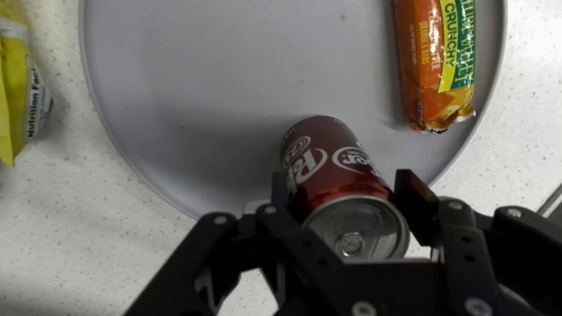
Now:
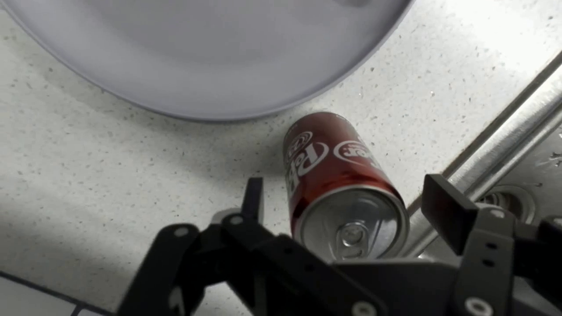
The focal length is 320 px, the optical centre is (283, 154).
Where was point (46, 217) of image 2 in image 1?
out of view
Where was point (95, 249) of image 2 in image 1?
out of view
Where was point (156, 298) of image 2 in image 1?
on the gripper
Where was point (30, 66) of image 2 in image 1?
[163, 218]
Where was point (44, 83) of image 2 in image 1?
[173, 228]
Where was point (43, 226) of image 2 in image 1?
out of view
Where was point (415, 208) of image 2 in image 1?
hidden
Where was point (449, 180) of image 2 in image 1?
hidden
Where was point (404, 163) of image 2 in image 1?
hidden
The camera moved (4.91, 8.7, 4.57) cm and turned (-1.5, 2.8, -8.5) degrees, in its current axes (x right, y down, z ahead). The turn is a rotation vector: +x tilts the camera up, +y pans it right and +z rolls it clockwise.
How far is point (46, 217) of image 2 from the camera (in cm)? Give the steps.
In image 1: out of view, so can't triangulate
Depth: about 25.7 cm
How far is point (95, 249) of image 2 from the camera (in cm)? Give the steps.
In image 1: out of view, so can't triangulate
Depth: about 27.3 cm
